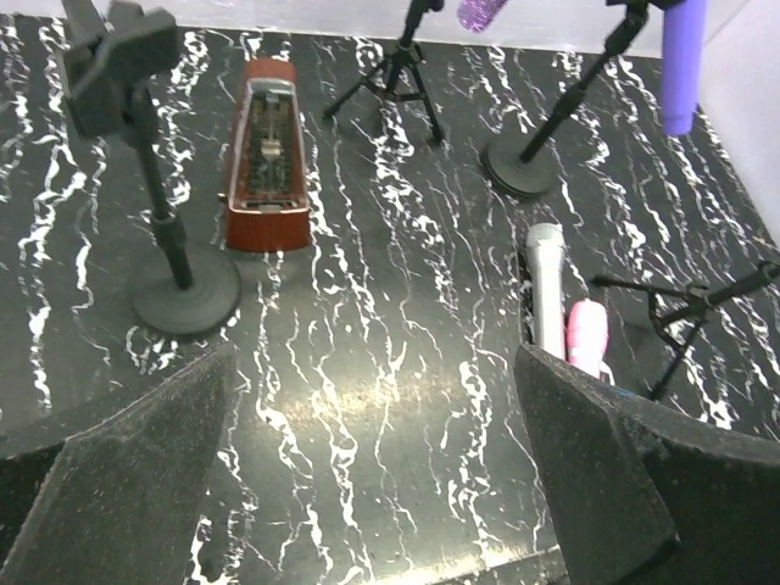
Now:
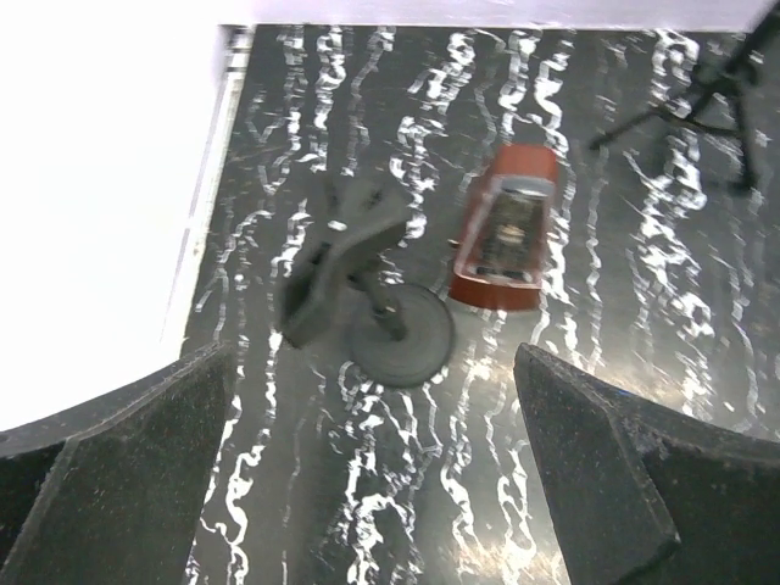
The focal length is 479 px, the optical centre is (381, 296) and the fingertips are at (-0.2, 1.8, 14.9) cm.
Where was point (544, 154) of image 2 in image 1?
[284, 64]
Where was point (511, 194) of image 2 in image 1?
[262, 95]
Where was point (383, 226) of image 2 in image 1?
[155, 28]
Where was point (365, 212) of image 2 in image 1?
[134, 19]
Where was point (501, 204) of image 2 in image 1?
[256, 107]
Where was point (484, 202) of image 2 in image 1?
[242, 117]
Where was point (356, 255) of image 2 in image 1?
[129, 67]
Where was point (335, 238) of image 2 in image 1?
[107, 35]
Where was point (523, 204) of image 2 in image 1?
[275, 104]
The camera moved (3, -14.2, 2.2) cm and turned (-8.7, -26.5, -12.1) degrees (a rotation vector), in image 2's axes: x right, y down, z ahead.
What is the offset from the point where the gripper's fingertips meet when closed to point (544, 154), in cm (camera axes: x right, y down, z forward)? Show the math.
In image 1: (284, 64)
Lens distortion: small
Corrected for the turn = (284, 64) rotated by (8.7, 26.5, 12.1) degrees = (578, -39)
Shift in y = -39 - 154 = -193 px
Pixels from centre = -39 - 296 = -335 px
Depth = (focal length · move down - pixels from centre · move ahead) / shift = (479 · (-14.2) - (-335) · 2.2) / (-193) = (-6801.8 - (-737)) / (-193) = -6064.8 / (-193) = 31.4 cm
Right of the camera = (x - centre x) · depth / focal length = (544 - 381) · 31.4 / 479 = 10.7 cm
Down from the camera = (y - centre y) · depth / focal length = (154 - 296) · 31.4 / 479 = -9.3 cm
From the fingertips = (right, down, depth) - fingertips = (10.7, -9.3, 31.4) - (-0.2, 1.8, 14.9) = (10.9, -11.1, 16.5) cm
Is that point where the fingertips would close? no
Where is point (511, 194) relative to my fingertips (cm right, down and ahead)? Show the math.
In image 1: (262, 95)
Lens distortion: small
Corrected for the turn = (262, 95) rotated by (8.7, 26.5, 12.1) degrees = (544, 0)
Shift in y = 0 - 194 = -194 px
Pixels from centre = 0 - 296 = -296 px
Depth = (focal length · move down - pixels from centre · move ahead) / shift = (479 · (-14.2) - (-296) · 2.2) / (-194) = (-6801.8 - (-651.2)) / (-194) = -6150.6 / (-194) = 31.7 cm
Right of the camera = (x - centre x) · depth / focal length = (511 - 381) · 31.7 / 479 = 8.6 cm
Down from the camera = (y - centre y) · depth / focal length = (194 - 296) · 31.7 / 479 = -6.8 cm
From the fingertips = (right, down, depth) - fingertips = (8.6, -6.8, 31.7) - (-0.2, 1.8, 14.9) = (8.8, -8.6, 16.8) cm
Is that point where the fingertips would close? no
